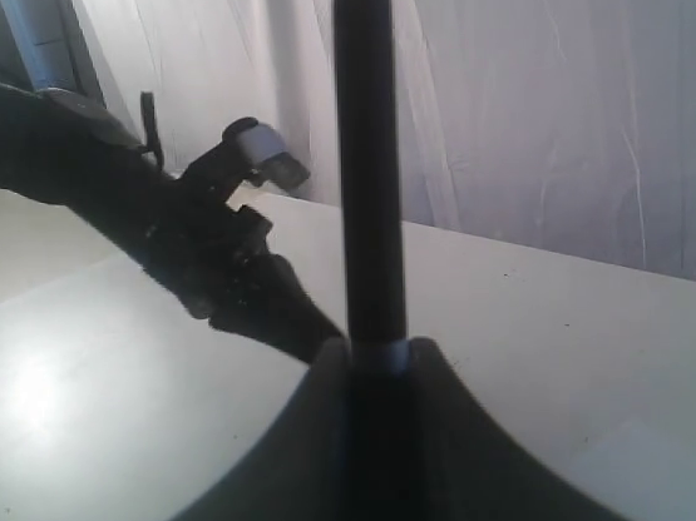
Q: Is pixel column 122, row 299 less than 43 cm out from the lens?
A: Nope
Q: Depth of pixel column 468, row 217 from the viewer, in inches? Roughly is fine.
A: Estimated at 40 in.
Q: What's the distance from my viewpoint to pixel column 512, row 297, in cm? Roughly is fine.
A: It's about 72 cm away.
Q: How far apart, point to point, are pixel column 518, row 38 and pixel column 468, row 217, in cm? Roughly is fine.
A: About 31 cm apart.
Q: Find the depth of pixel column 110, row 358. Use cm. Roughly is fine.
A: Looks like 79 cm.
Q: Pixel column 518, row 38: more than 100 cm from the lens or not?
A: Nope
